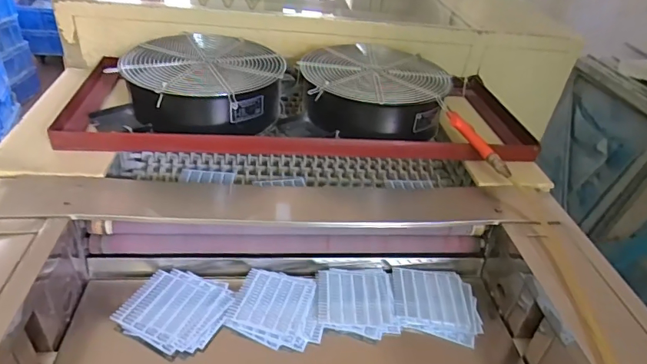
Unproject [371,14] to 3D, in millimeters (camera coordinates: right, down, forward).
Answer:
(274, -957, 2543)

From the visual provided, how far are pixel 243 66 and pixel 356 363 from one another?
0.661 metres

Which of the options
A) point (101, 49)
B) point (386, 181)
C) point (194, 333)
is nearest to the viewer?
point (194, 333)

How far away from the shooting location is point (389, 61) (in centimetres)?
99.1

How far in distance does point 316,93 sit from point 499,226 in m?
0.419

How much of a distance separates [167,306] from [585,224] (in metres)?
1.953

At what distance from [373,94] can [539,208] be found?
1.210 ft

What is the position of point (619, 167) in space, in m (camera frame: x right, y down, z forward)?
(1.237, -0.063, 1.862)

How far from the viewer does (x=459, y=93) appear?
46.31 inches

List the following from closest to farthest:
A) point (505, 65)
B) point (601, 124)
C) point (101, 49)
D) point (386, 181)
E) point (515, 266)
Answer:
point (515, 266)
point (386, 181)
point (101, 49)
point (505, 65)
point (601, 124)

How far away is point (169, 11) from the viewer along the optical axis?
1073mm

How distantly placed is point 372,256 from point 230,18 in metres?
0.668

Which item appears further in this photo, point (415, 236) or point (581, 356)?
point (415, 236)

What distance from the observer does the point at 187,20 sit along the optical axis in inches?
42.73

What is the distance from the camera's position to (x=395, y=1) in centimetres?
254.9

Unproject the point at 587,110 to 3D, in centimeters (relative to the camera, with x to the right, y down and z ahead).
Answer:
(124.0, -33.4, 209.6)

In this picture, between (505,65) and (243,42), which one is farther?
(505,65)

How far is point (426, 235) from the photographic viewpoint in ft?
2.599

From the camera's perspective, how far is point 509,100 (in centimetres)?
129.7

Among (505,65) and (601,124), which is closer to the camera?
(505,65)

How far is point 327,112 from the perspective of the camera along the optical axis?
0.908 meters

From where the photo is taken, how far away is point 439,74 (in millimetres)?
962

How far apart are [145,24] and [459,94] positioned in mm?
808
